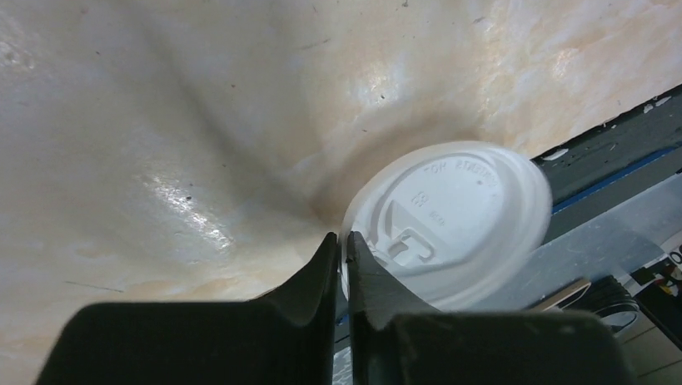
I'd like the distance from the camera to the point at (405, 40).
Around 10.0 centimetres.
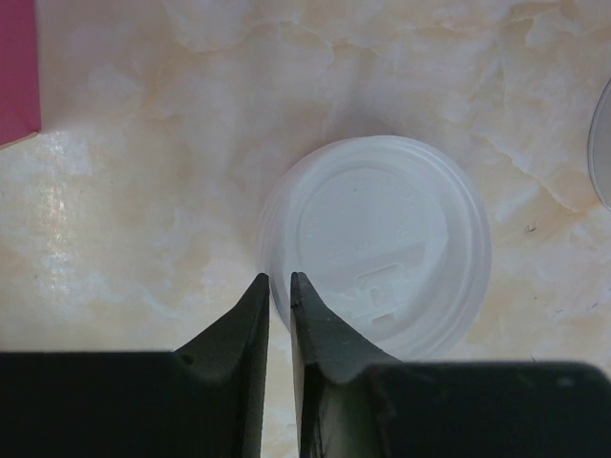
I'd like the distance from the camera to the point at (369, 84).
Around 17.7 centimetres.
